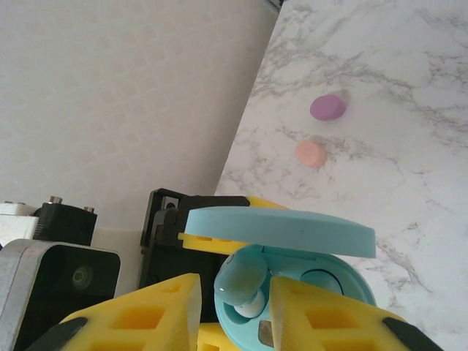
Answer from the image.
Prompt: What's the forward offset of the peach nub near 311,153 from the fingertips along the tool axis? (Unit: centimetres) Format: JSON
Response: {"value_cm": 39.7}

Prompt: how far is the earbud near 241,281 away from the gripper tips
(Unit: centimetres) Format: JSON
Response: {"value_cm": 0.4}

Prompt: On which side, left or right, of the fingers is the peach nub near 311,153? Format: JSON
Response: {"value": "right"}

